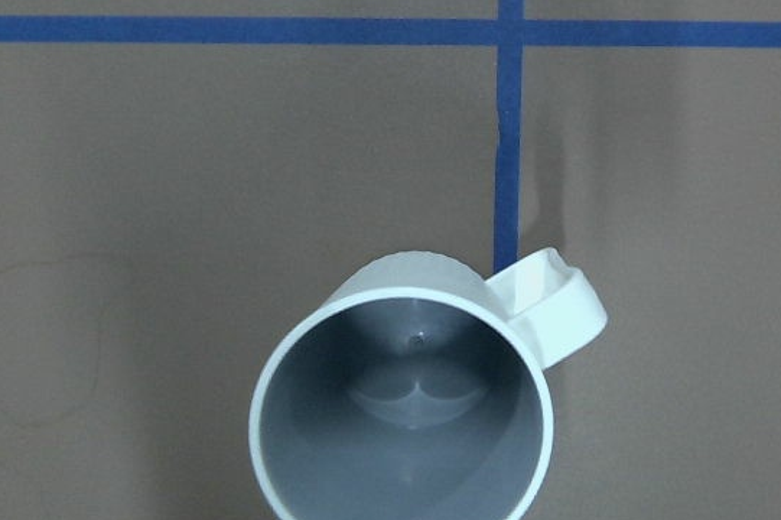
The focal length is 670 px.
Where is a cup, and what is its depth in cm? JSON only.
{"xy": [403, 408], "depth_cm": 28.0}
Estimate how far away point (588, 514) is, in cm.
29.1
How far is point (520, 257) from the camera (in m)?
0.275
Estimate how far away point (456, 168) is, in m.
0.270
